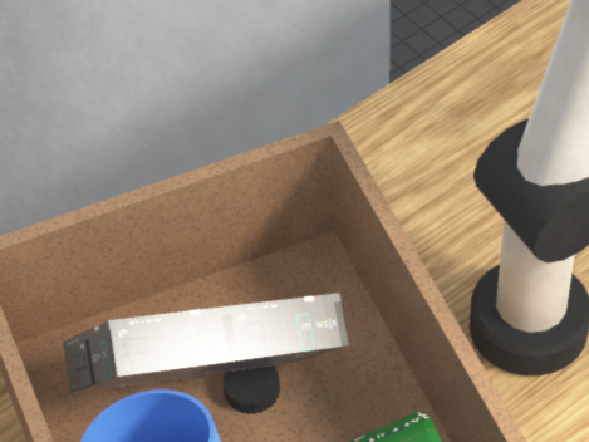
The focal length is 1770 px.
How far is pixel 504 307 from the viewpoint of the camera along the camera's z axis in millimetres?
1318

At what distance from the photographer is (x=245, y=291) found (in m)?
1.40

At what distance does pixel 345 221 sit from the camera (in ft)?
4.54

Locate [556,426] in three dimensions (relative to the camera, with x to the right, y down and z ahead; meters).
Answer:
(0.195, 0.152, 1.312)

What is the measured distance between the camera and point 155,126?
1.90 metres

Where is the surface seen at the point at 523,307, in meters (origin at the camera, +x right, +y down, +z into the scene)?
(0.168, 0.063, 1.301)

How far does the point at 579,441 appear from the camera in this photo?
1.30 metres

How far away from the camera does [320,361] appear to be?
4.436 feet

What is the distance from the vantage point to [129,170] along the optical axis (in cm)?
191.7

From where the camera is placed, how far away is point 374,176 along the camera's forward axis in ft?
4.81
